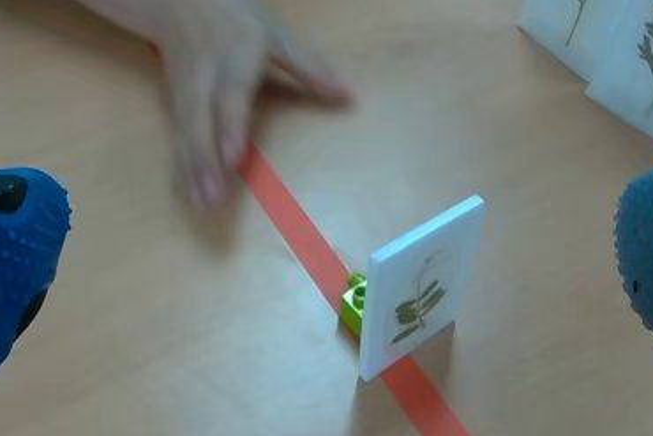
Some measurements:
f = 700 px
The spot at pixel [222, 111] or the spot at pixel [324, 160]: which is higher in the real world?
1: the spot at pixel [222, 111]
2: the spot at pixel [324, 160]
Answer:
1
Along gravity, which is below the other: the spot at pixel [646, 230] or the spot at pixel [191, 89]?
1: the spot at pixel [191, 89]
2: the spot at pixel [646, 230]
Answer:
1
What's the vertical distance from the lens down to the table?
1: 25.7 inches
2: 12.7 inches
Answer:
2
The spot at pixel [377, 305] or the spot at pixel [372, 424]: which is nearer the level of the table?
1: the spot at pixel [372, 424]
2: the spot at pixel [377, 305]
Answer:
1
